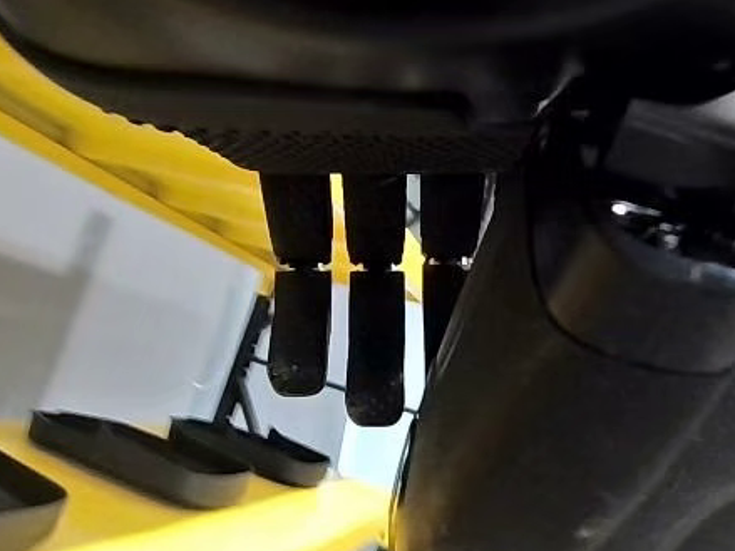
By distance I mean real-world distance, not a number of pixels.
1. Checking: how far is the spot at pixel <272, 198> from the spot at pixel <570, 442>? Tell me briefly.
The distance is about 97 mm.
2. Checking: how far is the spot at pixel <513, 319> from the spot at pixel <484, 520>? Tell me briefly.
The distance is about 39 mm.
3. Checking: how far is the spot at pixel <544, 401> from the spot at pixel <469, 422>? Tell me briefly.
The distance is about 14 mm.
